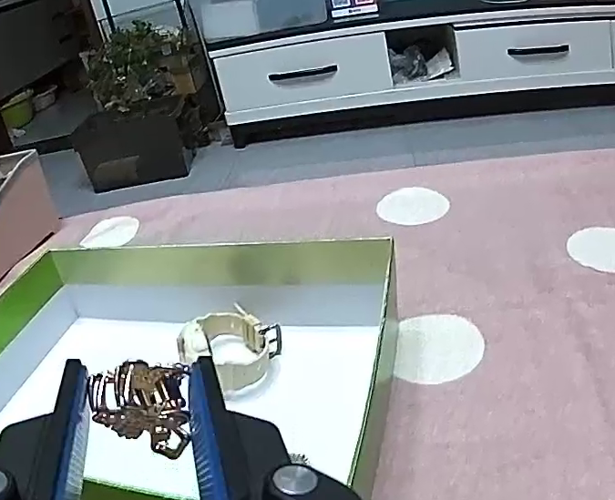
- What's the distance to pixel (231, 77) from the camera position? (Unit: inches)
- ~72.7 in
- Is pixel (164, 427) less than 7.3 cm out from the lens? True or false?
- false
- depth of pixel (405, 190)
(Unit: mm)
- ~568 mm
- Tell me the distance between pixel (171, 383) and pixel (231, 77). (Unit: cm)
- ~184.2 cm
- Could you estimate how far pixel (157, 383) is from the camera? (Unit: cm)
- ~12.3 cm
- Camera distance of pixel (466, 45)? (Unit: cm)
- ~173.9 cm
